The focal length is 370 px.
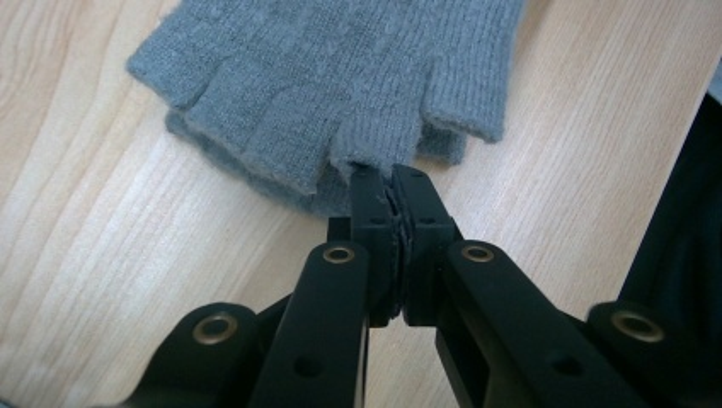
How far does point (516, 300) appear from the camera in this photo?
0.063 meters

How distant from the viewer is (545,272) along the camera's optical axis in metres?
0.153

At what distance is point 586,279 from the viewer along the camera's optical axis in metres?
0.154

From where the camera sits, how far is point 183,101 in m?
0.126

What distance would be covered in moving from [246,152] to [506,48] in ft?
0.315

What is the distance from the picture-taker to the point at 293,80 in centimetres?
13.4

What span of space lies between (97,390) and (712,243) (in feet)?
0.865

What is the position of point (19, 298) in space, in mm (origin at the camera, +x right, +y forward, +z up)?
(-133, 143, -37)

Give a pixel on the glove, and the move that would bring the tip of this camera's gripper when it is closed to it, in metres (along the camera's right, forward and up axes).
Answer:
(341, 85), offset (-0.017, 0.022, 0.045)

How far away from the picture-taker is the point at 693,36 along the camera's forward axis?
171 millimetres

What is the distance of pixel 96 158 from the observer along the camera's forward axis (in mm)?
152

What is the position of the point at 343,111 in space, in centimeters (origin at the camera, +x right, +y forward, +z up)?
(-0.6, 12.3, 3.1)

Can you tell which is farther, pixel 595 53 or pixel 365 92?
pixel 595 53

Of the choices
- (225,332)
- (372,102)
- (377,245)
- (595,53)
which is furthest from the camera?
(595,53)

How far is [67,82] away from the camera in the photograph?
0.156 m

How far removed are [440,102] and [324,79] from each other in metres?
0.043

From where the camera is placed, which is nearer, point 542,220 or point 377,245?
point 377,245

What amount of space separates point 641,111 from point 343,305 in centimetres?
17.5
